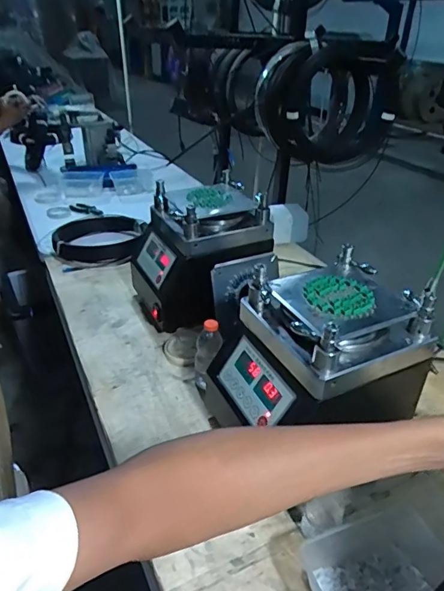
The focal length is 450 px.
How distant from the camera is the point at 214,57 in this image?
59.57 inches

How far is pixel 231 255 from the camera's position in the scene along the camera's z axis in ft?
3.301

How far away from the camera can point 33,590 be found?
234 mm

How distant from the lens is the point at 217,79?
1441 mm

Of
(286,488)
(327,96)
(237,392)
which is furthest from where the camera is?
(327,96)

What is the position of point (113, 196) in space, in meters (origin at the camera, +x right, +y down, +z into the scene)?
(-0.471, -0.431, 1.969)

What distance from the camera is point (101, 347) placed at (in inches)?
40.02

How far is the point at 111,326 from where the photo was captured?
107.7cm

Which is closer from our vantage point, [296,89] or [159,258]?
[159,258]

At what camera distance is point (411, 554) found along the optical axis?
0.603m

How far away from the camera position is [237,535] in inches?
25.38

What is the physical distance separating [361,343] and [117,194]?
1.573m

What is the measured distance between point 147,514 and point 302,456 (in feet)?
0.407

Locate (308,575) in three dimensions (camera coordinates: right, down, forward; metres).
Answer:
(0.113, 0.369, 0.597)

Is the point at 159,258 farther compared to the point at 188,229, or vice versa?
the point at 159,258

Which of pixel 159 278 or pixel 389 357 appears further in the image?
pixel 159 278

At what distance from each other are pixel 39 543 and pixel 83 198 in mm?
1864

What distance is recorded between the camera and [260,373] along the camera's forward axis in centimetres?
69.2

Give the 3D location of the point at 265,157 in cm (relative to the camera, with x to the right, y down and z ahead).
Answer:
(16.3, -51.9, 170.0)

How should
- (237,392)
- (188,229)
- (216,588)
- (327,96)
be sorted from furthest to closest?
1. (327,96)
2. (188,229)
3. (237,392)
4. (216,588)

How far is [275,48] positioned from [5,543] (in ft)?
4.613

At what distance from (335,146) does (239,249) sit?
701mm

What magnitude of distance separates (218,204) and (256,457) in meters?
0.753
